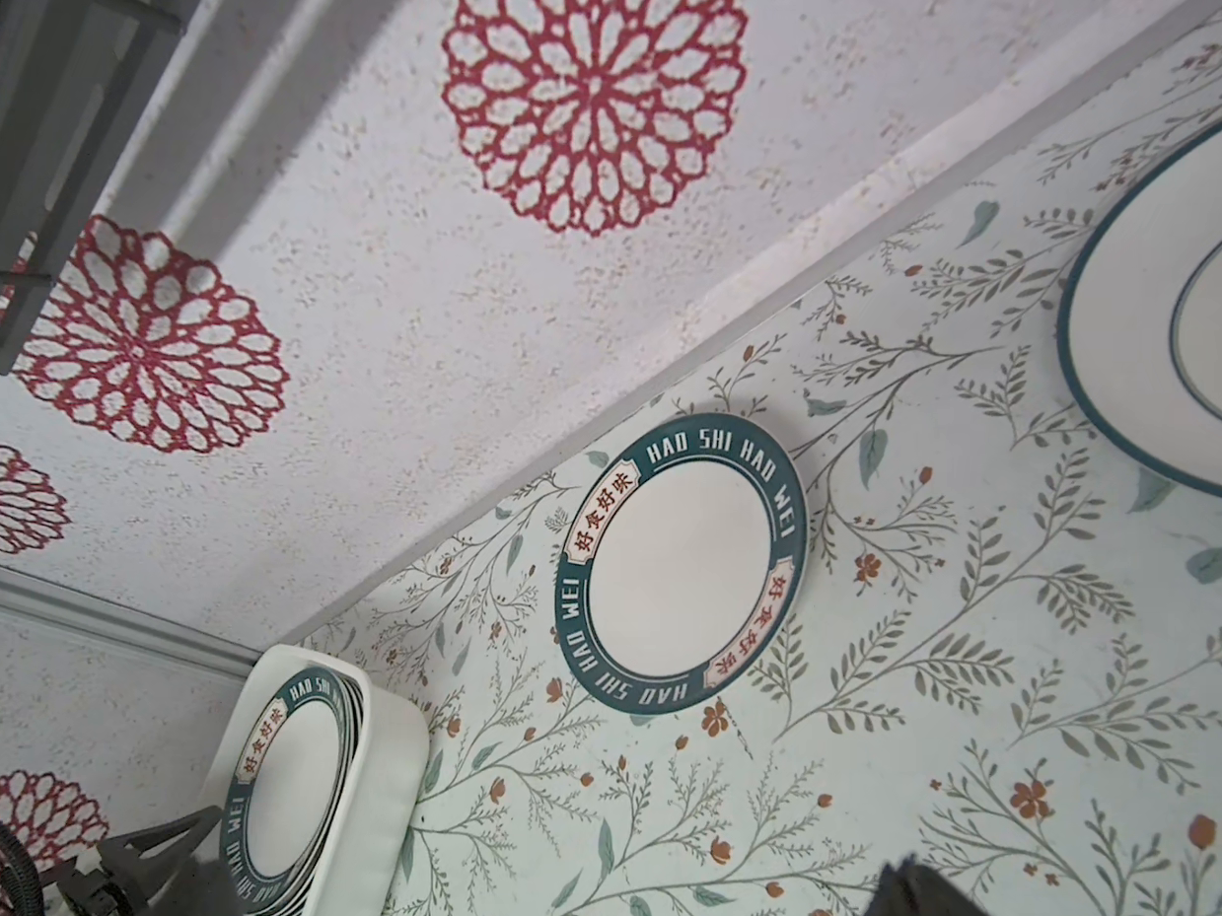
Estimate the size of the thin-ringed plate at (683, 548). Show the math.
Physical span ≈ 17.6 cm
Opposite edges: (592, 691), (769, 436)
Apparent span = √((769 - 592)² + (691 - 436)²) = 310 px
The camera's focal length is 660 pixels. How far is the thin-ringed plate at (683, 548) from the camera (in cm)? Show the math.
Distance from the camera = focal length × physical span / apparent span = 660 × 17.6 / 310 = 37.5 cm
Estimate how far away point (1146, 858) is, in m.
0.225
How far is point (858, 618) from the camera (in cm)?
32.4
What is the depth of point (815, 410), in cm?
38.7
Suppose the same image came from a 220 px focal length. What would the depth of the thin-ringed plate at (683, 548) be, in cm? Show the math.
Distance from the camera = focal length × physical span / apparent span = 220 × 17.6 / 310 = 12.5 cm
